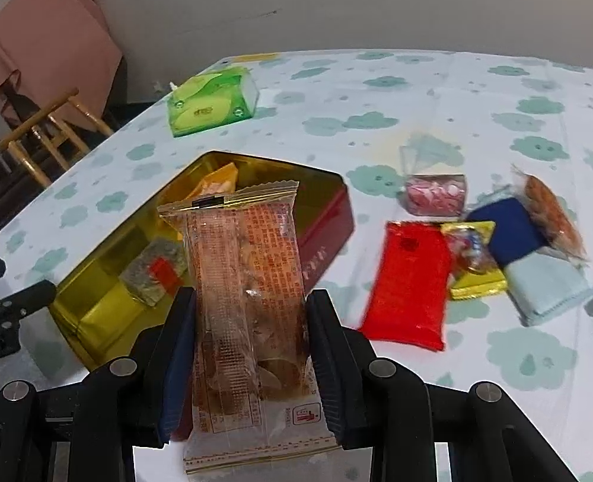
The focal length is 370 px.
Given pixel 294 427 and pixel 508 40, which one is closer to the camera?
pixel 294 427

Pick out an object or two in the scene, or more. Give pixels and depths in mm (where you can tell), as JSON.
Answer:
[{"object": "yellow packet", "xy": [475, 258], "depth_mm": 233}, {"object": "dark blue packet", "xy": [513, 232], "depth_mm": 247}, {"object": "red packet", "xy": [413, 282], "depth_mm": 250}, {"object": "orange-brown clear pack", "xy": [549, 217]}, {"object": "pale blue packet", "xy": [546, 285], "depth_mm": 208}, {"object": "pink sweet bag", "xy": [436, 193], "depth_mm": 281}]

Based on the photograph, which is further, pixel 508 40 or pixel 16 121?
pixel 16 121

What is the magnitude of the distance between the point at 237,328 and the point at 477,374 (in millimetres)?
172

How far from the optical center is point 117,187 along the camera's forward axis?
49.0 cm

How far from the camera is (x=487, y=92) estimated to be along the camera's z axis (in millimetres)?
421

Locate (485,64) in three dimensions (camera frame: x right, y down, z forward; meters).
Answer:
(0.315, -0.270, 0.480)

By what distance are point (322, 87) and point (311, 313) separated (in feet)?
1.680

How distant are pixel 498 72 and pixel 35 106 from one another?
247.6 cm

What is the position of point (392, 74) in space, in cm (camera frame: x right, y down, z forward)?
(15.8, -25.5, 51.9)

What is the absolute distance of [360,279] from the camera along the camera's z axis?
0.280m

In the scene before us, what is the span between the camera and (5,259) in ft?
1.423

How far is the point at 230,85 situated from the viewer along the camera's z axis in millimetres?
500

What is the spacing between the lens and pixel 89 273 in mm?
304

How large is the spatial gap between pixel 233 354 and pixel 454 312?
183mm

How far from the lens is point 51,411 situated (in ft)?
0.201

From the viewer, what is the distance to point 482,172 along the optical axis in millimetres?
324
